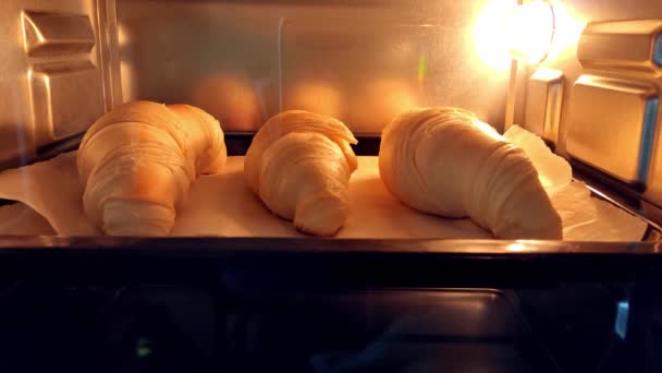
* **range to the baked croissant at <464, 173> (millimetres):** 565
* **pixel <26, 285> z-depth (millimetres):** 459
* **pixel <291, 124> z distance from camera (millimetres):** 638
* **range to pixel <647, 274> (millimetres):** 465
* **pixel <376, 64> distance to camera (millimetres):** 717
